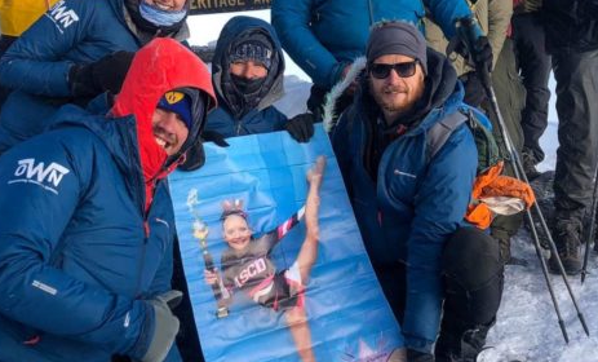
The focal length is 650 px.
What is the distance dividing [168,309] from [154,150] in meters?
0.62

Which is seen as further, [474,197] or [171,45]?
[474,197]

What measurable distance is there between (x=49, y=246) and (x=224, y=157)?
1.30 metres

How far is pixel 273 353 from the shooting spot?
2.88m

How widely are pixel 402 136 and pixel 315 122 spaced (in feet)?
3.30

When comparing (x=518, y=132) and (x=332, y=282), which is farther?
(x=518, y=132)

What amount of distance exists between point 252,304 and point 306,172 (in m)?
0.75

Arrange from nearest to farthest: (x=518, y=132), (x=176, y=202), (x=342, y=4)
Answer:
(x=176, y=202)
(x=342, y=4)
(x=518, y=132)

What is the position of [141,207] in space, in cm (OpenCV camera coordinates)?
(-57, 9, 232)

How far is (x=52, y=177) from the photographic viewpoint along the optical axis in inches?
78.7

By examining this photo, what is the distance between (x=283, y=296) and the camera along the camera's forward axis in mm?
3067

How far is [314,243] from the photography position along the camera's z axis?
127 inches

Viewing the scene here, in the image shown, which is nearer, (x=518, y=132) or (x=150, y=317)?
(x=150, y=317)

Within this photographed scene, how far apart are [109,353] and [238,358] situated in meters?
0.68

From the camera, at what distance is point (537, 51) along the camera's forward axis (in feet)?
17.3

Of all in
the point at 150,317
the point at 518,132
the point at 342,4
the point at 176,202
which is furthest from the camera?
the point at 518,132

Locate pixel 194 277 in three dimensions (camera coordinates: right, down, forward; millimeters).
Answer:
(-476, 437, 2952)

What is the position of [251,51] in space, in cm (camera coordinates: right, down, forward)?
(-25, -67, 335)

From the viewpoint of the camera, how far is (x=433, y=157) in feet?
9.65

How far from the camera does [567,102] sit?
4.43m

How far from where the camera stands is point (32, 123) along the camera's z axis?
3.08 meters

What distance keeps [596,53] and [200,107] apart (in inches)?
119

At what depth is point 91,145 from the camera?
214 cm
